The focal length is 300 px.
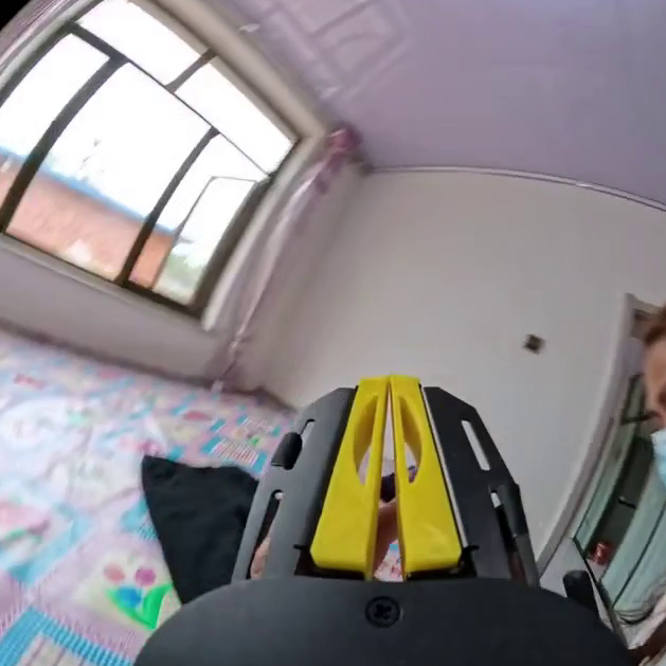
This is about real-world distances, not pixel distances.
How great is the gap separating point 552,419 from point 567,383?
0.191m

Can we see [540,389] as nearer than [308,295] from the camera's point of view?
Yes

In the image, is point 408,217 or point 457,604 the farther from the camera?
point 408,217

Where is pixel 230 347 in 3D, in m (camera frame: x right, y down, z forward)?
(-0.646, 0.077, 1.852)

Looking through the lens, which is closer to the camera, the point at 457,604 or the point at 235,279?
the point at 457,604

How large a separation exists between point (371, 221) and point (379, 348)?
0.973 meters

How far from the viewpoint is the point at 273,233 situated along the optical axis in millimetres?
1982

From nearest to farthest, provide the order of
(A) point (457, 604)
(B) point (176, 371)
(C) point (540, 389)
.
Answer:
(A) point (457, 604) < (C) point (540, 389) < (B) point (176, 371)

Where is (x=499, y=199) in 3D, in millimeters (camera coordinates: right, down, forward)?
(1000, -896, 1629)

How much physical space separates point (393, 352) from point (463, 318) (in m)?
0.427

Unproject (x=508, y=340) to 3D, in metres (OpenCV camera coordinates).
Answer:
(0.865, 0.013, 1.317)

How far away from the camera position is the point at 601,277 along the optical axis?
45.25 inches

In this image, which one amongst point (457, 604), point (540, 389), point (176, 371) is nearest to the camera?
point (457, 604)

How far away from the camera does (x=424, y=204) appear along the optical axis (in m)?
1.907

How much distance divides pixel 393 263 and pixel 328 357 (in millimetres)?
712

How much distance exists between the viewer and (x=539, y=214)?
1.454 metres

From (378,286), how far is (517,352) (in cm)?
91.3

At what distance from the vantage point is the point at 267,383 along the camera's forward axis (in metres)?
2.079

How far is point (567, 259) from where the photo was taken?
1.283 meters

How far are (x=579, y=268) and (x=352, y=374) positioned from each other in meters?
1.432

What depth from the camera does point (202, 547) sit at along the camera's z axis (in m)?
0.460

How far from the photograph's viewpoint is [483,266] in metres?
1.524

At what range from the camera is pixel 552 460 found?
1.017 m
